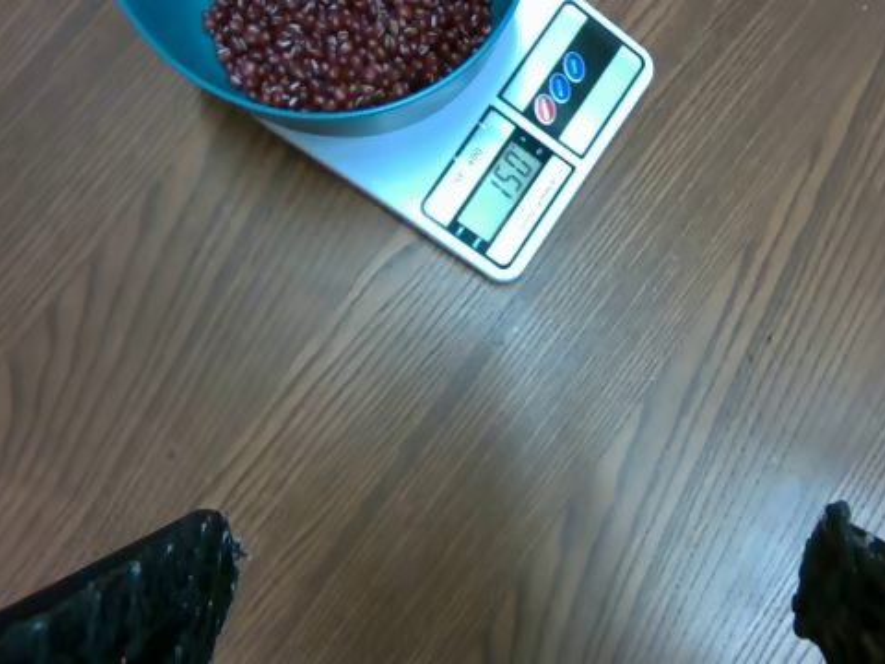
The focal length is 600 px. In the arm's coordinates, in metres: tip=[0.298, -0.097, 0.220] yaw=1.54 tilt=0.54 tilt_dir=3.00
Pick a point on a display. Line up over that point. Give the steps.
Display: at (511, 179)
Spot straight below the gripper: (495, 430)
Error right in the image ≈ 0.006 m
Error up in the image ≈ 0.132 m
Image right, in the arm's axes = (cos(yaw), sin(yaw)) = (cos(1.54), sin(1.54)) = (0.031, 1.000)
Image up, in the arm's axes = (-sin(yaw), cos(yaw)) = (-1.000, 0.031)
Move = error right × image right + error up × image up = 0.006 × (0.031, 1.000) + 0.132 × (-1.000, 0.031) = (-0.132, 0.010) m
Target = tip + move = (0.298, -0.097) + (-0.132, 0.010) = (0.166, -0.087) m
Length of the move = √((-0.132)² + 0.010²) = 0.132 m
Already lined up (within 0.02 m)? 0.132 ≥ 0.02, so no
